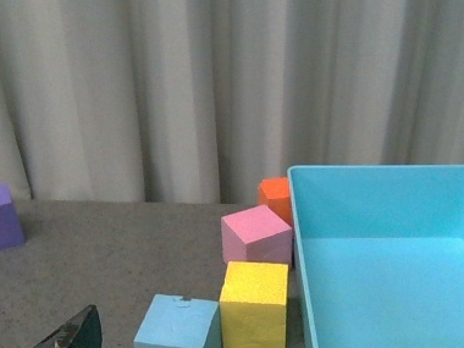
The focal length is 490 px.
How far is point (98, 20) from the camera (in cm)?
59.0
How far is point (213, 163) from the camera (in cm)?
70.3
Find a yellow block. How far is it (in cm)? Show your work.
Pixel: (254, 292)
Edges: (220, 306), (284, 308)
Apparent size = √((284 - 220)² + (308 - 306)²) = 64 px
Real size ≈ 5.8 cm
Distance = focal length × real size / apparent size = 490 × 5.8 / 64 = 44.4 cm
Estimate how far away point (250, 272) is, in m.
0.47
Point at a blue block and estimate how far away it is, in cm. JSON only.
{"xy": [178, 337], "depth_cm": 40.7}
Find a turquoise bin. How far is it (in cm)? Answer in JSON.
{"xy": [416, 255], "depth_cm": 59.7}
